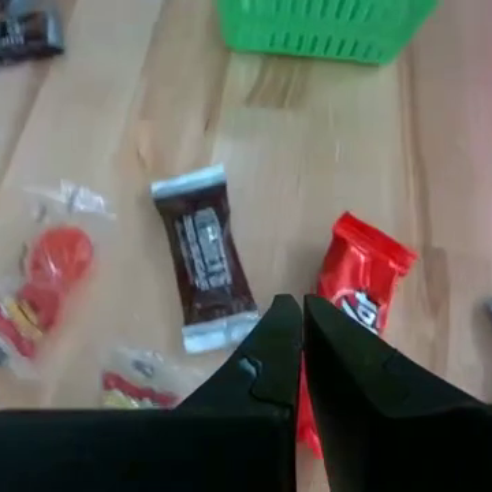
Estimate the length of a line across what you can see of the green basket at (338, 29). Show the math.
Real size ≈ 9.2 cm
Edges: (223, 32), (413, 32)
Size in pixels = 413 − 223 = 190 px
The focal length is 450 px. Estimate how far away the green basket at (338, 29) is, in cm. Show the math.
Depth = focal length × real size ÷ size in pixels = 450 × 9.2 ÷ 190 = 21.8 cm
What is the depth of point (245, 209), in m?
0.196
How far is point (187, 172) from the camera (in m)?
0.201
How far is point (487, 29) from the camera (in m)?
0.264
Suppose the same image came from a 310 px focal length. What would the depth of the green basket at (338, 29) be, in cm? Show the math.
Depth = focal length × real size ÷ size in pixels = 310 × 9.2 ÷ 190 = 15.0 cm
